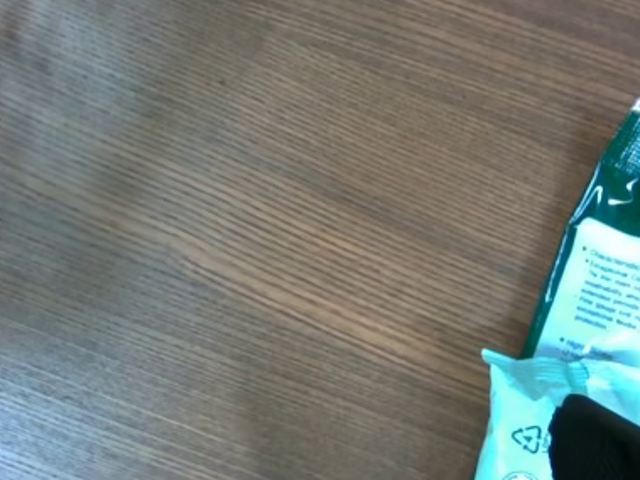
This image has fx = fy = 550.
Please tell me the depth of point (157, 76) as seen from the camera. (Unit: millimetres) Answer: approximately 210 mm
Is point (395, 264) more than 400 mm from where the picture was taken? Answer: nope
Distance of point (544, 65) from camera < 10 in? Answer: yep
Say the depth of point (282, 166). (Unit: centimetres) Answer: approximately 21 cm
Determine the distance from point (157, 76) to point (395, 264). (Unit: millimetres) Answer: approximately 118 mm
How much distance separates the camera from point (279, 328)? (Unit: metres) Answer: approximately 0.21 m
